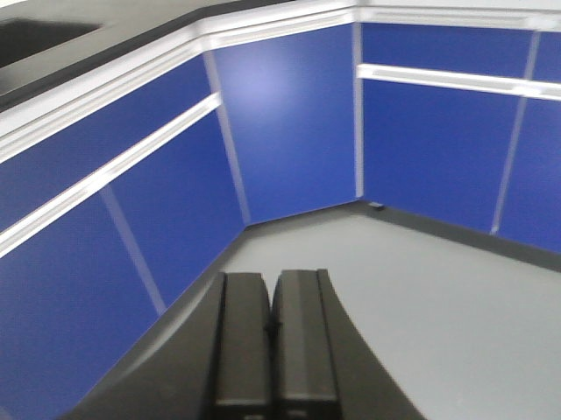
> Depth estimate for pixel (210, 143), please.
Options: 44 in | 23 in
44 in
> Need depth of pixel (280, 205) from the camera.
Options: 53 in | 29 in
53 in
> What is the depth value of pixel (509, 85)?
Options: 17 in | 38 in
38 in
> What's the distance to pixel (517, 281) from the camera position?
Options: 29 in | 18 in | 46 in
46 in
